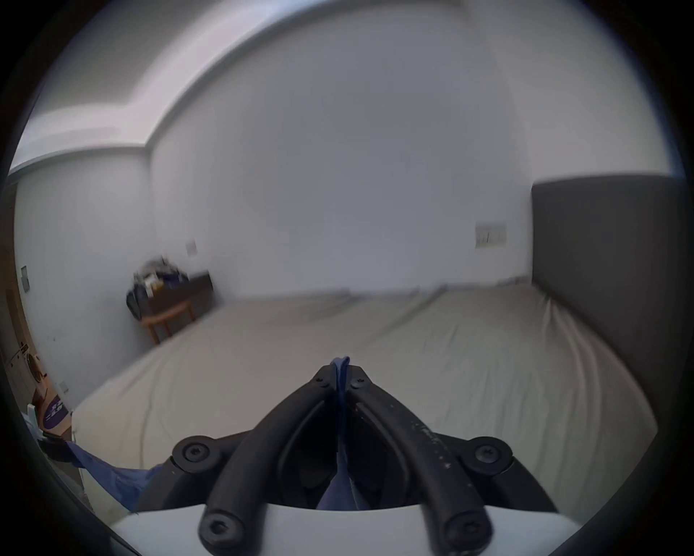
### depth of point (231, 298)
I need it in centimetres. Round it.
Depth: 147 centimetres.

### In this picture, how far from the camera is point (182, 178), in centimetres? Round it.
128 centimetres, roughly.

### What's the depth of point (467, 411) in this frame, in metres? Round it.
Point (467, 411) sits about 0.36 metres away.

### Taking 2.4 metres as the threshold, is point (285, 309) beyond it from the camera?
no

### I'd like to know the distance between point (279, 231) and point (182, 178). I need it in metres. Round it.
The distance is about 1.21 metres.

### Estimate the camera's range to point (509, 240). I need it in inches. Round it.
Somewhere near 33 inches.

